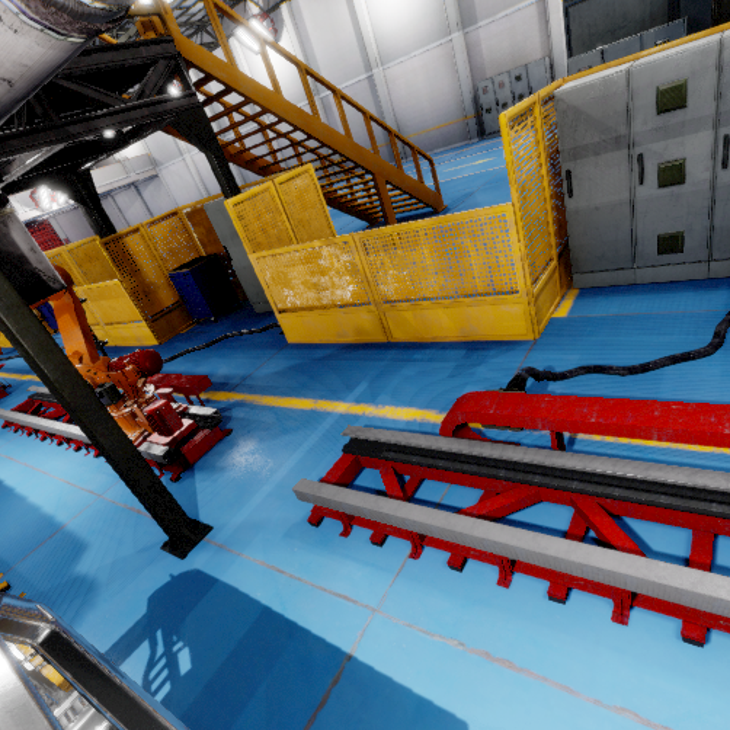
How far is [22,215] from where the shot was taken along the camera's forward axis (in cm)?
2890

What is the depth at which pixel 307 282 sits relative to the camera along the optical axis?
264 inches

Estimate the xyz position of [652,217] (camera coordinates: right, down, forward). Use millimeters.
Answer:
(3092, -1563, 5081)

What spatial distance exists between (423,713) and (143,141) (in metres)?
39.8

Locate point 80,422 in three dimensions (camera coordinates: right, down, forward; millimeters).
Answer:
(-2098, 439, 3461)

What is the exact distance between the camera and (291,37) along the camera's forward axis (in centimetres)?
2420

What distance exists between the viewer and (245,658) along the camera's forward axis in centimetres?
292

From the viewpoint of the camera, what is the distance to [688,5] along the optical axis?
942 cm

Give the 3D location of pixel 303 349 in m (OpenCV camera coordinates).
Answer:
(-0.95, -0.20, 7.22)

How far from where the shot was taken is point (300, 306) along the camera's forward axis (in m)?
7.05

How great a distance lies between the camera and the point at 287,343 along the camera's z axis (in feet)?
25.1

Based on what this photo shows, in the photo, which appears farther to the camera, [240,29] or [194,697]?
[240,29]

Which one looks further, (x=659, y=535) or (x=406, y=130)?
(x=406, y=130)

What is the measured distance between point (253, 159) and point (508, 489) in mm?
8974

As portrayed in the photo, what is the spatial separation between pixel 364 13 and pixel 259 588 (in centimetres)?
2507

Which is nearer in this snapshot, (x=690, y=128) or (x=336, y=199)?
(x=690, y=128)

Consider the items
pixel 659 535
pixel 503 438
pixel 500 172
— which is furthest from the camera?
pixel 500 172

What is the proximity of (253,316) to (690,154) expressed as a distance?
7481 mm

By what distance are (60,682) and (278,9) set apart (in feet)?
93.8

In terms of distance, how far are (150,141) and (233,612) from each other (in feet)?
124

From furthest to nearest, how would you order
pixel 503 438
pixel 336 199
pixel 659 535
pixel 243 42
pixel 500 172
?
1. pixel 243 42
2. pixel 500 172
3. pixel 336 199
4. pixel 503 438
5. pixel 659 535

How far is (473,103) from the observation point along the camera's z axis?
69.8 ft

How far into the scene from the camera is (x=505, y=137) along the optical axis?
433 cm
